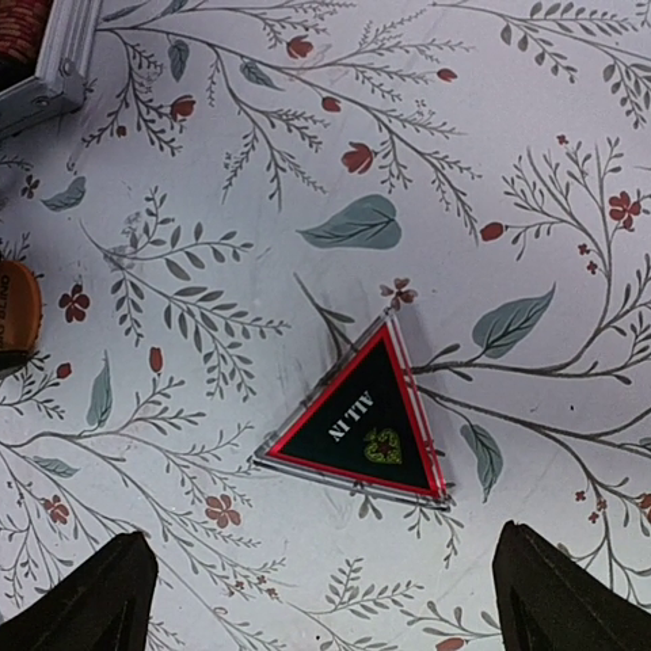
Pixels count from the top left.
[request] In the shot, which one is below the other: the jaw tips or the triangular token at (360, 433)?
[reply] The jaw tips
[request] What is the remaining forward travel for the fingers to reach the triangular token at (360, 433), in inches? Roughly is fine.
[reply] Around 2 in
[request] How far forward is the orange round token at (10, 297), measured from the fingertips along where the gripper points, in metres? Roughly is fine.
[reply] Around 0.11 m
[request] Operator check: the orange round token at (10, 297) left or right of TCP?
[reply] Left
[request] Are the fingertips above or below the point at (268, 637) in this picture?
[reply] Above
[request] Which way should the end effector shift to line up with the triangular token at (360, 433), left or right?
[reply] Right
